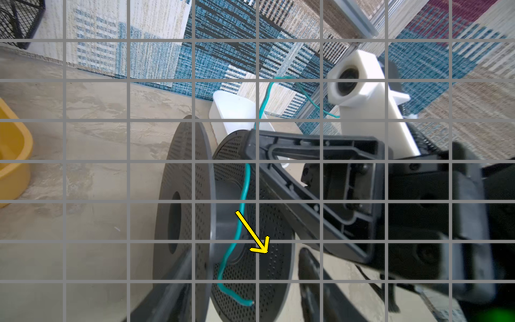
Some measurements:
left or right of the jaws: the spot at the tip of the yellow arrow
right
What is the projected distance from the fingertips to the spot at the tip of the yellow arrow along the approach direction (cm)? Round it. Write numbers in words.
four centimetres
